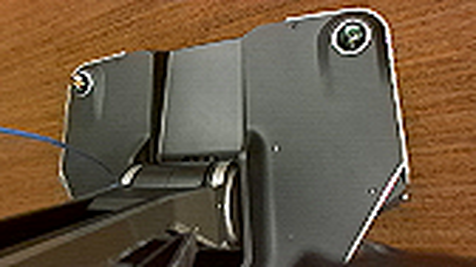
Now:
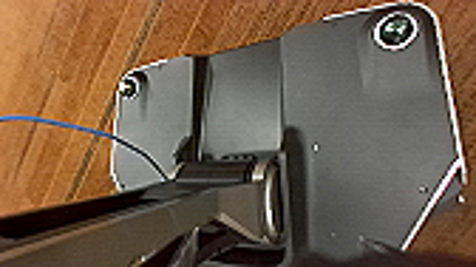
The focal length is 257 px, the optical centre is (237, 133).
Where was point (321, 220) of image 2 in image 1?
[280, 220]
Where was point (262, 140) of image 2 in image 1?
[222, 140]
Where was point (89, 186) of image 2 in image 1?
[36, 188]
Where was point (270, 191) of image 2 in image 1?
[230, 193]
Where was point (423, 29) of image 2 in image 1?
[375, 38]
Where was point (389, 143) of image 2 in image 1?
[344, 145]
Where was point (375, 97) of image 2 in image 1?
[332, 101]
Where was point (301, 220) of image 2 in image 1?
[261, 221]
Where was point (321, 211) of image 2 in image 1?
[280, 212]
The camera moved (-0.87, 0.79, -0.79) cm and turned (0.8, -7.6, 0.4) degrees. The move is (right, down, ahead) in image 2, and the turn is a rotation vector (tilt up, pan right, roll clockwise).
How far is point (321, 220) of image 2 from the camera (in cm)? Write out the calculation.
Match in image 1: (280, 220)
Lens distortion: small
Without the rotation = (280, 220) rotated by (-0.8, 7.6, -0.4) degrees = (317, 226)
Shift in y = 226 - 220 = 6 px, too small to triangulate
Depth by eye ≈ 38.3 cm
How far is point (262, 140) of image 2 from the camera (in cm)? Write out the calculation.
Match in image 1: (222, 140)
Lens distortion: small
Without the rotation = (222, 140) rotated by (-0.8, 7.6, -0.4) degrees = (256, 144)
Shift in x = 256 - 262 = -6 px, too small to triangulate
Depth by eye ≈ 47.3 cm
